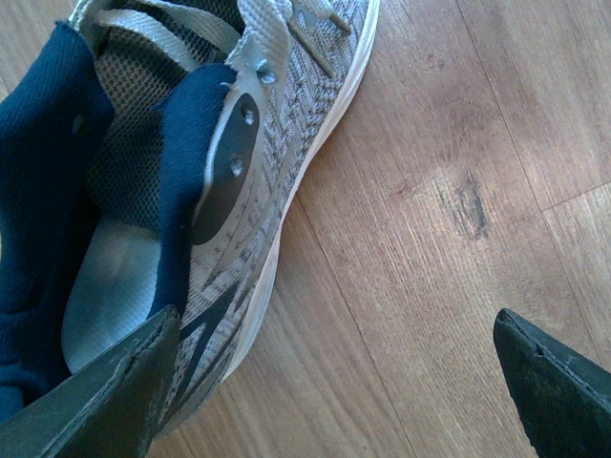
the sneaker seen at (x=170, y=123) left or right of hand = left
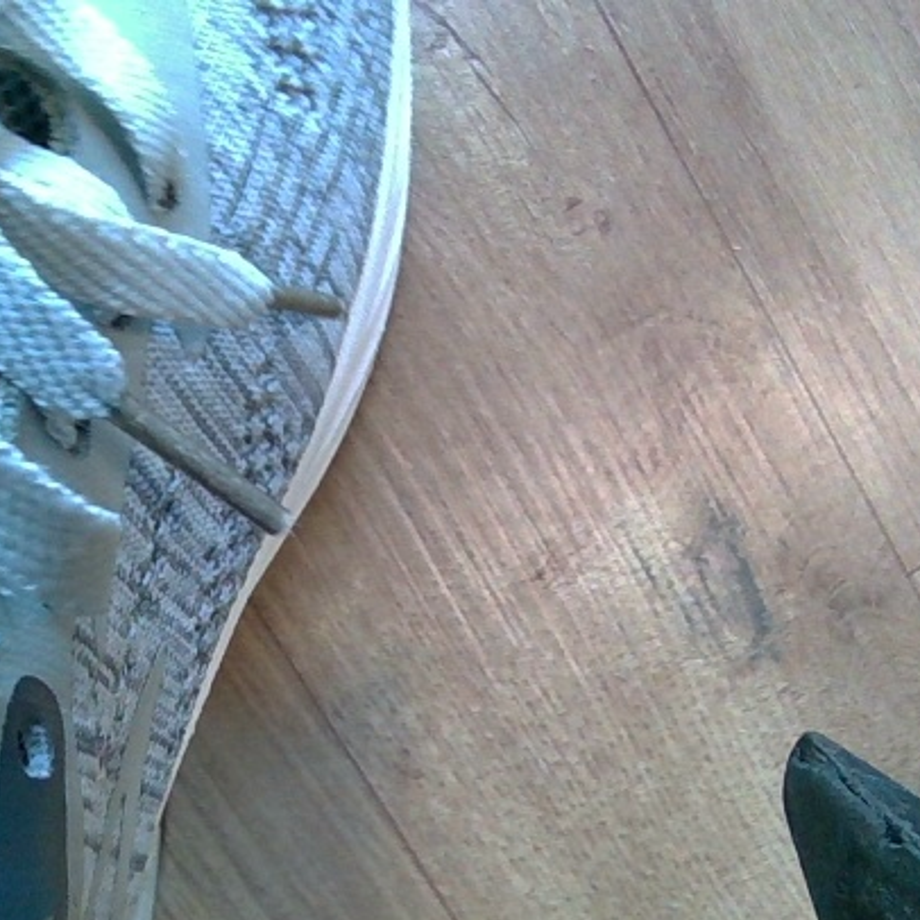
the sneaker seen at (x=3, y=293) left or right of hand = left
